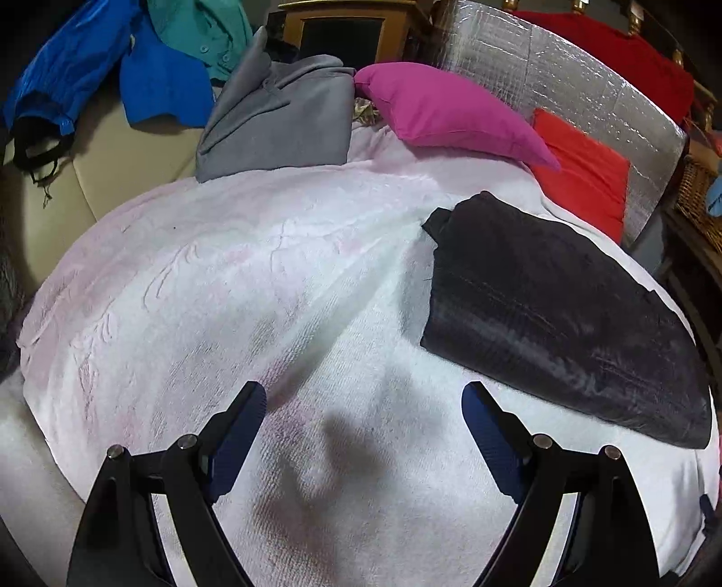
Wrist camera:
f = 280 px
Point to a grey garment, then give the depth in mm. Write None for anything that's not in the picture. (280, 121), 363 millimeters
Where in the image do you see the folded black garment, and how far from the camera (in mm)? Write None for anything that's not in the picture. (555, 316), 154 millimeters
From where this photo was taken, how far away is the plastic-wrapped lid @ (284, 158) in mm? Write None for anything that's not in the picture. None
For this image, determine the depth of the magenta pillow. I need it in mm. Write None for anything that's not in the picture. 323 millimeters
